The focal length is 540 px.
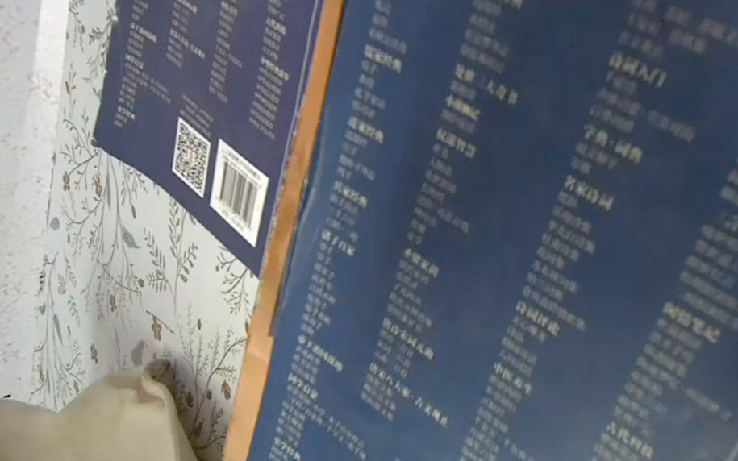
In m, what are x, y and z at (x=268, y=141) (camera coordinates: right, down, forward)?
(-0.036, -0.033, 0.228)

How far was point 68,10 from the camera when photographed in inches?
21.17

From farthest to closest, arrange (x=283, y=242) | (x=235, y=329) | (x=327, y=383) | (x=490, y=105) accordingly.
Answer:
(x=235, y=329)
(x=283, y=242)
(x=327, y=383)
(x=490, y=105)

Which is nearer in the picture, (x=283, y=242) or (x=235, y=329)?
(x=283, y=242)

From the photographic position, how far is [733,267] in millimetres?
89

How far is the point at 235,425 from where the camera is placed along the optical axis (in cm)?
20.8

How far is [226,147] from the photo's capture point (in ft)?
0.815

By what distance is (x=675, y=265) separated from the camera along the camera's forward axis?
0.317 ft

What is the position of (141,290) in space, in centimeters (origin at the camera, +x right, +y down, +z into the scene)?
(-16.5, 4.3, 47.6)

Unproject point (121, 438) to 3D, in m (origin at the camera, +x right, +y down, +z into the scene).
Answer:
(-0.149, 0.123, 0.398)

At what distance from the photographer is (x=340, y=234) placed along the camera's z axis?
155 mm

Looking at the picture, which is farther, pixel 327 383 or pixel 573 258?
pixel 327 383

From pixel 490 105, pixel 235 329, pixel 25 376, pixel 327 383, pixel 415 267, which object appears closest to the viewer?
pixel 490 105

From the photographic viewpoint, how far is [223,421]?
396 millimetres

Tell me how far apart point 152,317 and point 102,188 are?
0.120m

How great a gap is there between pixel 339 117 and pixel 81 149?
1.506 ft

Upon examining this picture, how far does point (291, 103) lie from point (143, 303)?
1.011 ft

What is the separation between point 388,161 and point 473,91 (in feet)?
0.098

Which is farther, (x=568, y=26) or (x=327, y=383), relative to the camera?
(x=327, y=383)

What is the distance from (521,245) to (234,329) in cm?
28.5

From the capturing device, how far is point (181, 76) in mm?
265

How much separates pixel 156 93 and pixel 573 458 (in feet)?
0.780

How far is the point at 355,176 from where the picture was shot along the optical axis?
14.8 cm
